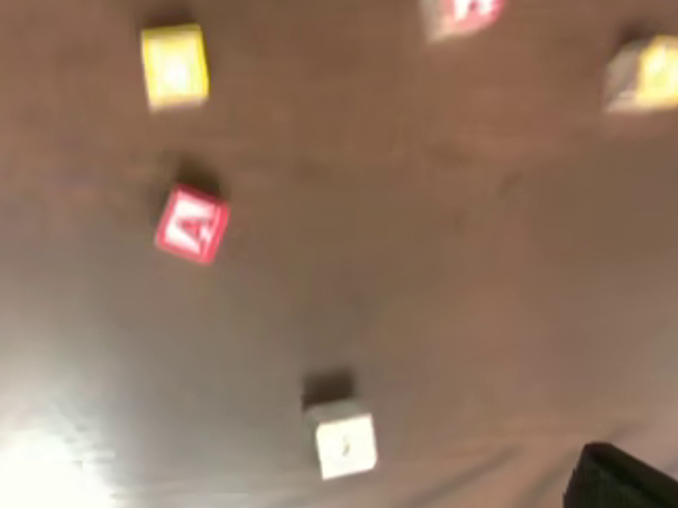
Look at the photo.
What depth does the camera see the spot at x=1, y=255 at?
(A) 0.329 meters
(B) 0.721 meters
A

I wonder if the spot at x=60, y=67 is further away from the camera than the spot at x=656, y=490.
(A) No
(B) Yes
B

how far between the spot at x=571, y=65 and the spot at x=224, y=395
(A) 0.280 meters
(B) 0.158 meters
A

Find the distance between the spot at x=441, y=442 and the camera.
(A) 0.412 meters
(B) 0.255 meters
A

